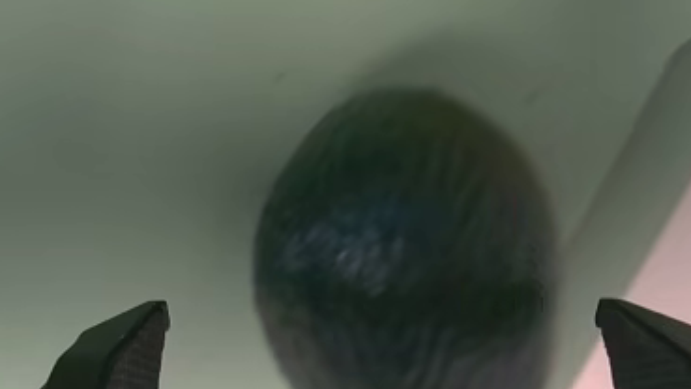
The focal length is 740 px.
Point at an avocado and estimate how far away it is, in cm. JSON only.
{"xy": [407, 294], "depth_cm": 12.6}
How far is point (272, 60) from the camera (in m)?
0.145
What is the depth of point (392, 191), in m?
0.129
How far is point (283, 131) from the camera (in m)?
0.149
